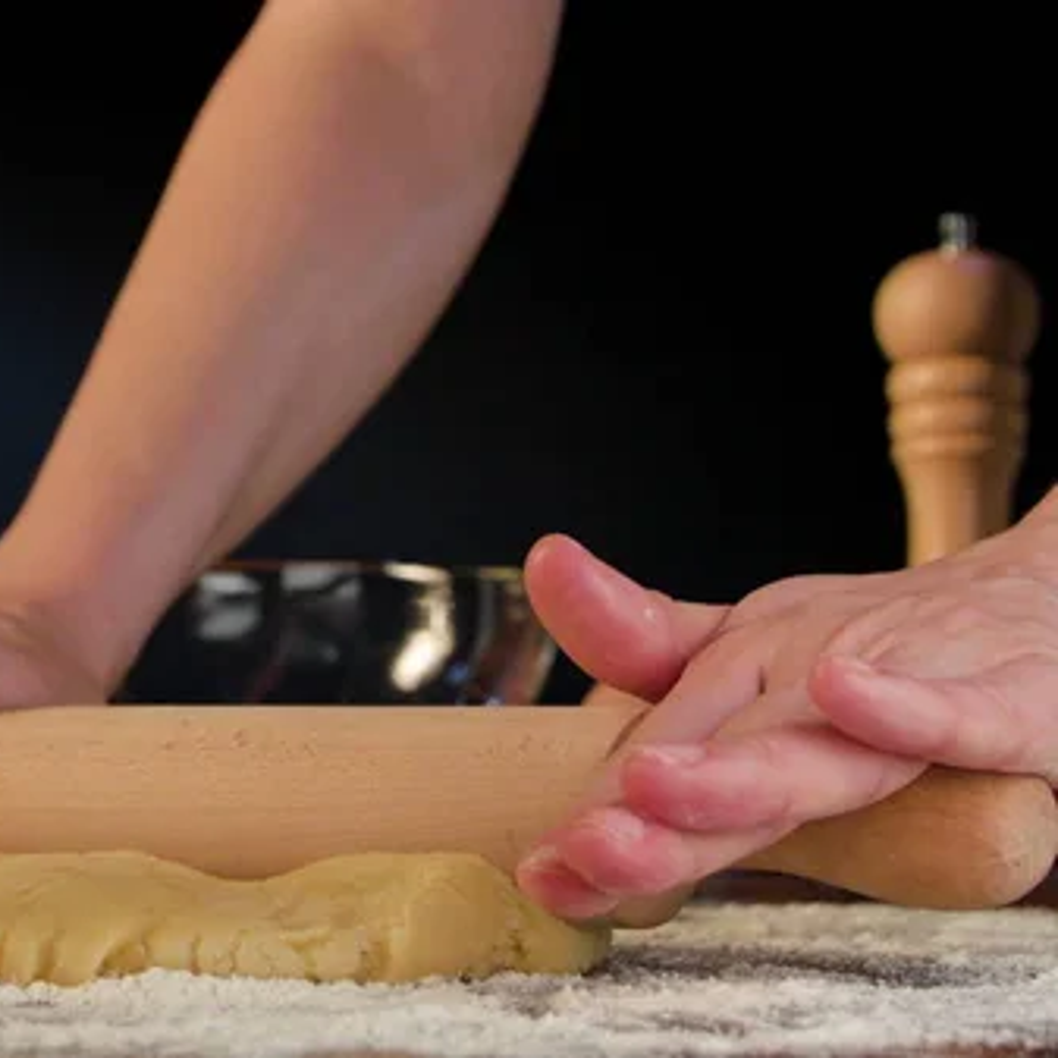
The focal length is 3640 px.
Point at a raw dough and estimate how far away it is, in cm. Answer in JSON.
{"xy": [139, 918], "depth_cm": 100.8}
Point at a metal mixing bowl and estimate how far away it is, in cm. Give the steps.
Location: (346, 638)
Edges: (149, 642), (544, 632)
Apparent size = sqrt((544 - 149)^2 + (642 - 632)^2) = 395 px
Physical size ≈ 15.6 cm
Distance = focal length * physical size / apparent size = 3640 * 15.6 / 395 = 143.8 cm
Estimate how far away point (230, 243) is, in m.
1.359
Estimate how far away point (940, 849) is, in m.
0.996
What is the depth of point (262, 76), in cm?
139.8
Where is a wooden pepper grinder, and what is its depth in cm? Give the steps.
Location: (955, 387)
Edges: (955, 550), (959, 215)
Apparent size = sqrt((959 - 955)^2 + (550 - 215)^2) = 335 px
Physical size ≈ 13.9 cm
Distance = focal length * physical size / apparent size = 3640 * 13.9 / 335 = 151.0 cm
